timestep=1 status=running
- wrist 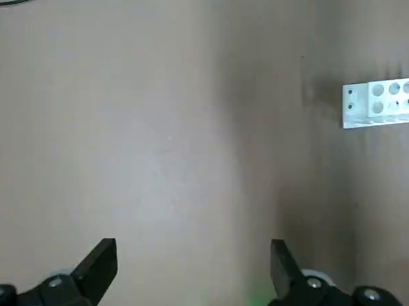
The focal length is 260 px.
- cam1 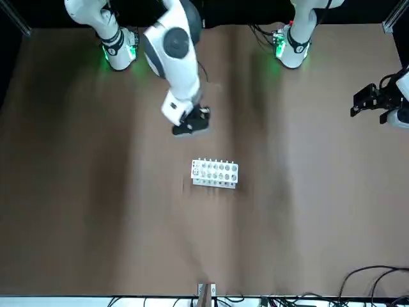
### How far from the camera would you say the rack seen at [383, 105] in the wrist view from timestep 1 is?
50.8 cm

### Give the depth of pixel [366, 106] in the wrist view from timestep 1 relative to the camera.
58.0 cm

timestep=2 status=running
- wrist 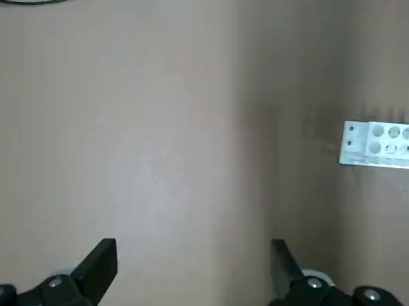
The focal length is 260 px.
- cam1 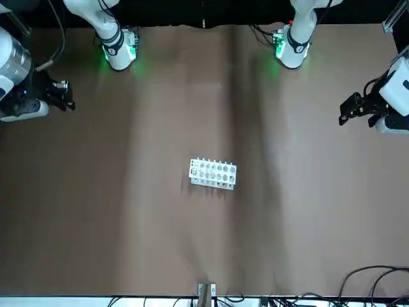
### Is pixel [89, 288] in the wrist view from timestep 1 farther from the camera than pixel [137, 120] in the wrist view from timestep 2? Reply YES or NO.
NO

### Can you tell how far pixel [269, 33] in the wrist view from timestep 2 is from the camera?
56.6 cm

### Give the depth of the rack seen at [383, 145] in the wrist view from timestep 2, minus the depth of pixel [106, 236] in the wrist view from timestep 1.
-13.5 cm

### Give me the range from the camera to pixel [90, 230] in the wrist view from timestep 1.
63.3 cm

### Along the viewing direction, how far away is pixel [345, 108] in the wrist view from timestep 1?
59.3 cm

